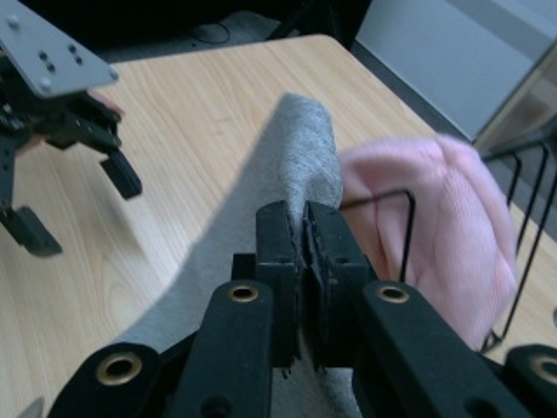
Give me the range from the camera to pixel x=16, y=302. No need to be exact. Pixel x=16, y=302 sits about 29 centimetres away.
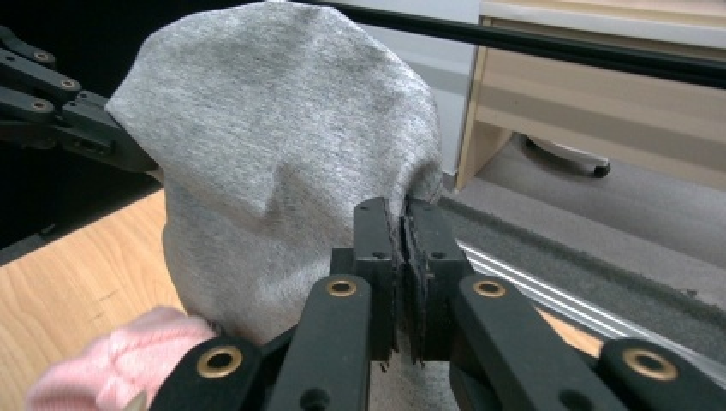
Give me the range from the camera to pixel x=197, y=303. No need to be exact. Pixel x=197, y=303 sits about 20 centimetres away.
